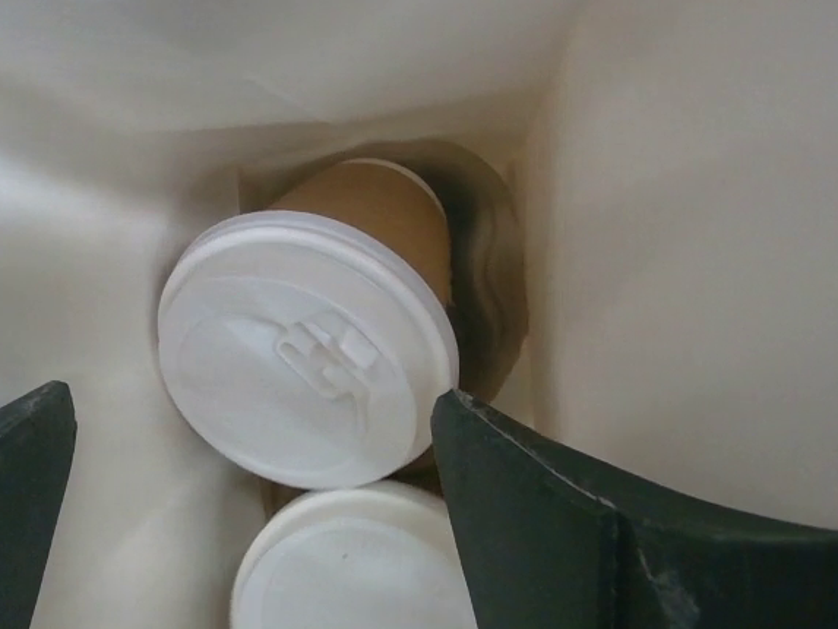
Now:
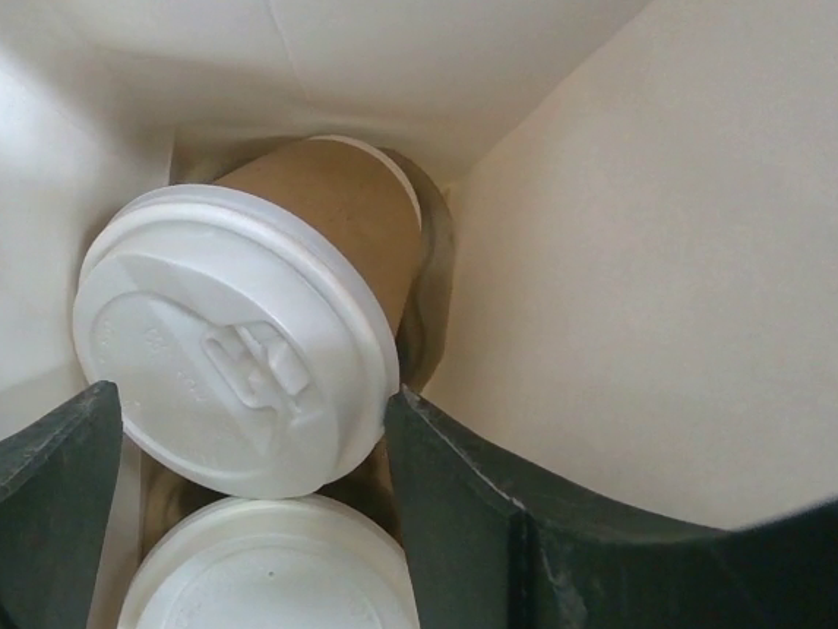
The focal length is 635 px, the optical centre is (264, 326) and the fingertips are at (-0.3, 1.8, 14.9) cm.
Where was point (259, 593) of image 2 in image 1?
[340, 581]
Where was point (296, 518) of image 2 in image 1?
[376, 505]
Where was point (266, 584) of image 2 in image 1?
[348, 572]
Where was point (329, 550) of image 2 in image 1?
[408, 537]
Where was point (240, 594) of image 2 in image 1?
[322, 582]
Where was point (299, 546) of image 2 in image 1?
[379, 532]
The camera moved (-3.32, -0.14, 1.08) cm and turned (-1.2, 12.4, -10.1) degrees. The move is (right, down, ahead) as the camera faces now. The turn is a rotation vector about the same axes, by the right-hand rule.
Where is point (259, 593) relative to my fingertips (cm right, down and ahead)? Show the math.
In image 1: (340, 581)
Lens distortion: small
With the camera's turn undone = (340, 581) rotated by (1.2, -12.4, 10.1) degrees = (158, 564)
Disparity in x = 158 - 259 = -101 px
Pixels from centre = 158 - 264 = -106 px
Depth = (focal length × move right - pixels from centre × move ahead) / disparity = (635 × (-3.32) - (-106) × 1.08) / (-101) = (-2108.2 - (-114.48)) / (-101) = -1993.72 / (-101) = 19.7 cm
Right of the camera = (x - centre x) × depth / focal length = (259 - 264) × 19.7 / 635 = -0.2 cm
Down from the camera = (y - centre y) × depth / focal length = (593 - 326) × 19.7 / 635 = 8.3 cm
Offset = (right, down, depth) - fingertips = (-0.2, 8.3, 19.7) - (-0.3, 1.8, 14.9) = (0.1, 6.5, 4.8) cm
If I closed now, would that point be between the fingertips? no
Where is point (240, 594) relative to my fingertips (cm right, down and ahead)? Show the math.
In image 1: (322, 582)
Lens distortion: small
With the camera's turn undone = (322, 582) rotated by (1.2, -12.4, 10.1) degrees = (140, 564)
Disparity in x = 140 - 240 = -100 px
Pixels from centre = 140 - 264 = -124 px
Depth = (focal length × move right - pixels from centre × move ahead) / disparity = (635 × (-3.32) - (-124) × 1.08) / (-100) = (-2108.2 - (-133.92)) / (-100) = -1974.28 / (-100) = 19.7 cm
Right of the camera = (x - centre x) × depth / focal length = (240 - 264) × 19.7 / 635 = -0.7 cm
Down from the camera = (y - centre y) × depth / focal length = (594 - 326) × 19.7 / 635 = 8.3 cm
Offset = (right, down, depth) - fingertips = (-0.7, 8.3, 19.7) - (-0.3, 1.8, 14.9) = (-0.4, 6.5, 4.8) cm
If I closed now, would that point be between the fingertips? no
